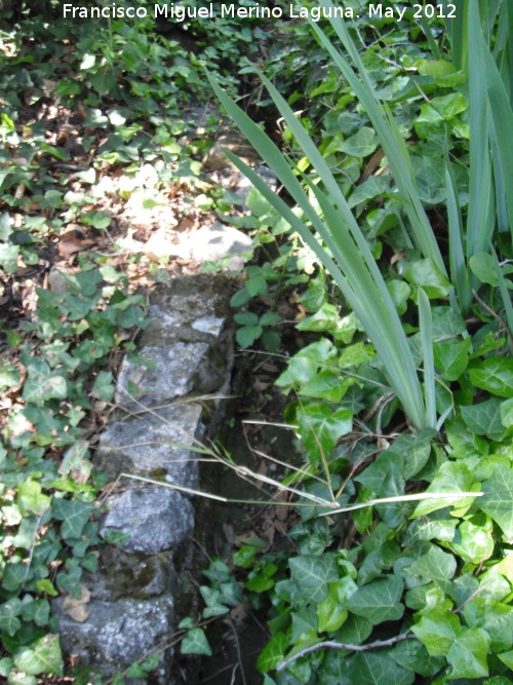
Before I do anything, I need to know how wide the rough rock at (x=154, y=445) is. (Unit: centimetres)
Approximately 10.8 cm.

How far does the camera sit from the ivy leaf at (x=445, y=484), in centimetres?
Close to 110.9 cm.

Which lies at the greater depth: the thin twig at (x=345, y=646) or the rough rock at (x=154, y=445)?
The farther one is the rough rock.

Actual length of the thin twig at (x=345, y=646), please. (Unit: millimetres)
I'd guess 169 mm.

